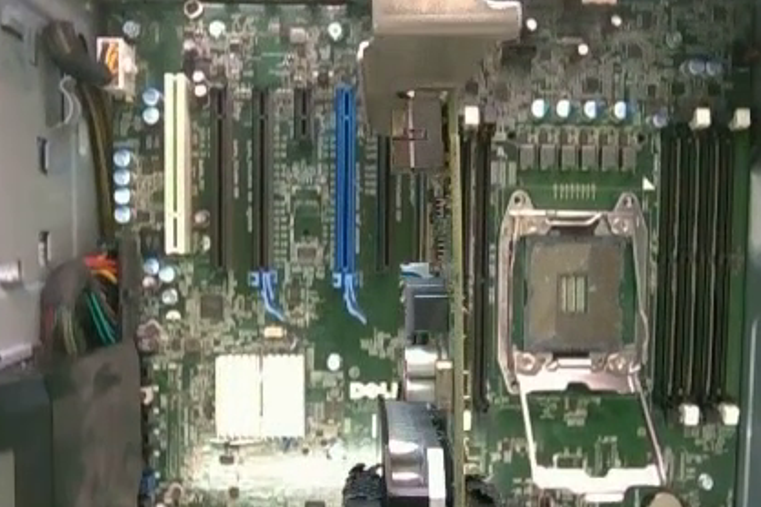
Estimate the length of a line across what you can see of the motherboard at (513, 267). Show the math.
True size ≈ 30.4 cm
Edges: (142, 278), (743, 261)
Apparent size = sqrt((743 - 142)^2 + (278 - 261)^2) = 601 px
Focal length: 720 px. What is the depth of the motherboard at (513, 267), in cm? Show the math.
Depth = focal length * true size / apparent size = 720 * 30.4 / 601 = 36.4 cm
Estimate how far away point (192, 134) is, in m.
0.35
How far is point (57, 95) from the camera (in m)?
0.31
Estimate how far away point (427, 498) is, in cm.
13.0
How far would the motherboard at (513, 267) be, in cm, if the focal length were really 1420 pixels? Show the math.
Depth = focal length * true size / apparent size = 1420 * 30.4 / 601 = 71.8 cm
